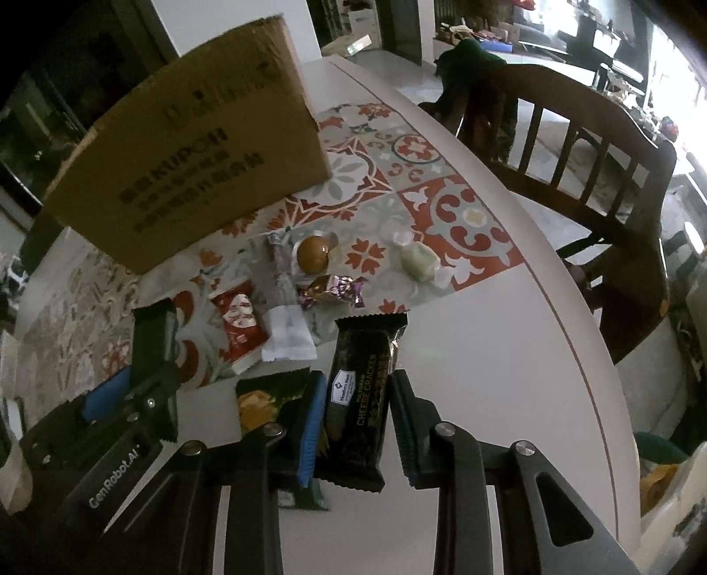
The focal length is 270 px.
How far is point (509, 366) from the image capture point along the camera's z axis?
146 millimetres

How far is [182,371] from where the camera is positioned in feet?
0.584

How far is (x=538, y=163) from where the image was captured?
3.774ft

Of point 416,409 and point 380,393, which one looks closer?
point 416,409

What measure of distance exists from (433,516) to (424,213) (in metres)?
0.209

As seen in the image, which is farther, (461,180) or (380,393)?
(461,180)

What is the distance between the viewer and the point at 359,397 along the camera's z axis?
11.0cm

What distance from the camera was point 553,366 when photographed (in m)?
0.141

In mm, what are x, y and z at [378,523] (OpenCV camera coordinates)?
(13, 129, 123)

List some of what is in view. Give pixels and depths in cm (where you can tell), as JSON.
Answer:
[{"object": "wooden chair", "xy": [575, 146]}, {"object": "purple-gold candy", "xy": [331, 290], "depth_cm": 16.3}, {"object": "green chip packet", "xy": [267, 396], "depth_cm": 15.2}, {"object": "clear white wrapper", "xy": [284, 319]}, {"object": "round white table", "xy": [508, 376], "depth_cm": 14.4}, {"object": "brown round sweet", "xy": [313, 254], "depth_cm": 18.2}]

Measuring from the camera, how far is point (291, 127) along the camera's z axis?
160mm

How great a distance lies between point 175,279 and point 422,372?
227 mm

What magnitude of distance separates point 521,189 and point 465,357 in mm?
338

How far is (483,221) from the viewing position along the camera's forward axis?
7.35 inches

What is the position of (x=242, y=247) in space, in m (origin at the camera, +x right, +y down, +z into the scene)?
(-0.097, -0.049, 0.212)

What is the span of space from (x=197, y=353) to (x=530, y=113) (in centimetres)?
236.7

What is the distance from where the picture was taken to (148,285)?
22.0cm

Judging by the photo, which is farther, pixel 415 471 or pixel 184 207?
pixel 184 207
